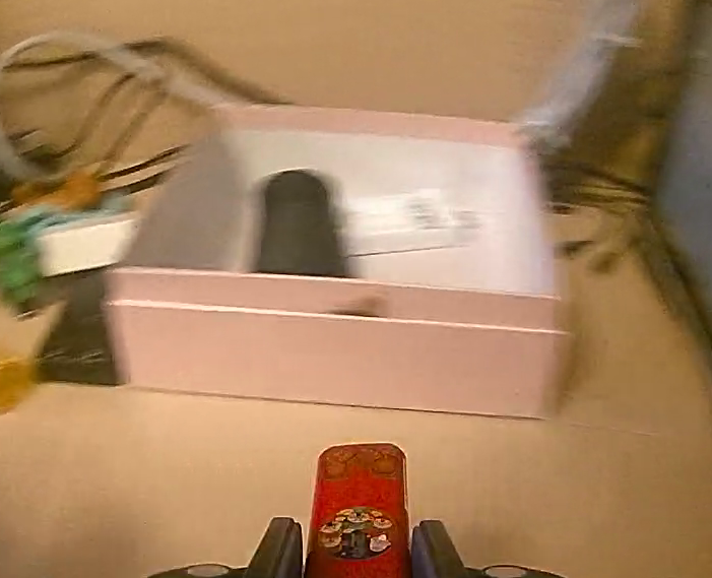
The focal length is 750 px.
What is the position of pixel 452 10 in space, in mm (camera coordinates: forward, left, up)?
(488, -65, 189)

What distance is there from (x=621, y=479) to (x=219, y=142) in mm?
313

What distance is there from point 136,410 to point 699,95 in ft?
1.128

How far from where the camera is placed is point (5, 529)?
0.936 feet

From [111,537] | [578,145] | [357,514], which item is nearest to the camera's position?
[357,514]

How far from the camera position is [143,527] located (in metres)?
0.293

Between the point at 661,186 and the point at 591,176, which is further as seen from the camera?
the point at 591,176

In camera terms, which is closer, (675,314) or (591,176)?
(675,314)

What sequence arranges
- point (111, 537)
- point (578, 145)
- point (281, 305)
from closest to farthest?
point (111, 537) < point (281, 305) < point (578, 145)

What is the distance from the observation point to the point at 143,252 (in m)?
0.365

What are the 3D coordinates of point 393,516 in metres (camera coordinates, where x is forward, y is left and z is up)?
(0.121, -0.006, -0.037)

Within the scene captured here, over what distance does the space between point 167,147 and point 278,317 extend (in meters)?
0.288

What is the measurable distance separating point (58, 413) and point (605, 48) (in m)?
0.379

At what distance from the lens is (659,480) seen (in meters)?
0.320

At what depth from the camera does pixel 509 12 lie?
484mm

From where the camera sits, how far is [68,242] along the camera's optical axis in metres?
0.409

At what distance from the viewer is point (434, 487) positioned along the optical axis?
0.315 meters

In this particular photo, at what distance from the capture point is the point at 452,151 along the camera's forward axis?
479 millimetres

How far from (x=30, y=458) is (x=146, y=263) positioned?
0.364 ft

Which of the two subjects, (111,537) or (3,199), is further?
(3,199)

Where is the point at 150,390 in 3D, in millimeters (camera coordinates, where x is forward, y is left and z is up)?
(358, 100, -48)

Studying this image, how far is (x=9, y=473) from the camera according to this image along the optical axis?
310mm

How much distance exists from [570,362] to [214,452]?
0.188m
